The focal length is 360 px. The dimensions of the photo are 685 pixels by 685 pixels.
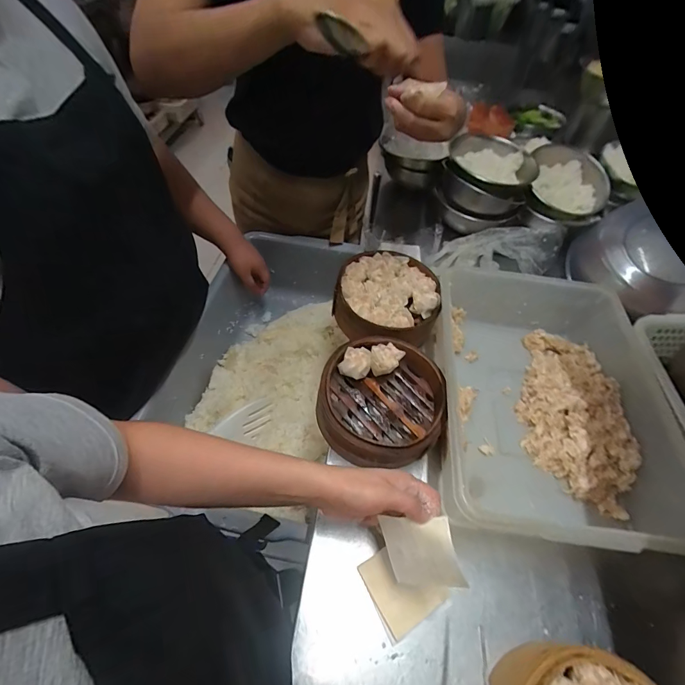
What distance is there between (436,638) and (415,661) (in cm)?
3.0

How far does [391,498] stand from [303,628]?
16.7 centimetres

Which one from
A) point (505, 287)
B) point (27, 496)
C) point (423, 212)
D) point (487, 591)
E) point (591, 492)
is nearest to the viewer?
point (27, 496)

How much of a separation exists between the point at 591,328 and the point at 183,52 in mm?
667

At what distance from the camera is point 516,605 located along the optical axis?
1.266 ft

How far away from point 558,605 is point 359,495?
267mm

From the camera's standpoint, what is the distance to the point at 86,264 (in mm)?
480

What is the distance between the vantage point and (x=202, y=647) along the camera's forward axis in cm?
17.6

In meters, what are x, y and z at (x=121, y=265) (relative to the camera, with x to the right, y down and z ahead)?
(-0.306, -0.106, 0.498)

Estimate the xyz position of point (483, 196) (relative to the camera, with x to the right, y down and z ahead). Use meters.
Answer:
(0.268, -0.277, 0.682)

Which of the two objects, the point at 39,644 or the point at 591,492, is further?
the point at 591,492

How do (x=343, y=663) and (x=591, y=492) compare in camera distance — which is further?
(x=591, y=492)

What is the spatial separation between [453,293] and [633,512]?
360mm

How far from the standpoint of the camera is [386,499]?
0.33 meters

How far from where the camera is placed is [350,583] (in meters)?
0.39

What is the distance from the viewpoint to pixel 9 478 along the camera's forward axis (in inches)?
6.55

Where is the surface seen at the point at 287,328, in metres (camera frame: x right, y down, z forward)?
(-0.124, -0.031, 0.804)

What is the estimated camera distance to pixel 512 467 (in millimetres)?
475

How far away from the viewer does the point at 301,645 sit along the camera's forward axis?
13.80 inches

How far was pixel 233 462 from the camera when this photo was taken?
1.110ft

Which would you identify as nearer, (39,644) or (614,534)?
(39,644)

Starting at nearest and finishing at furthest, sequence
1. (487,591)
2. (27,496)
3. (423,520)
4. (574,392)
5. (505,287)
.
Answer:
(27,496), (423,520), (487,591), (574,392), (505,287)

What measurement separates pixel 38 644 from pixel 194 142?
2.67 m
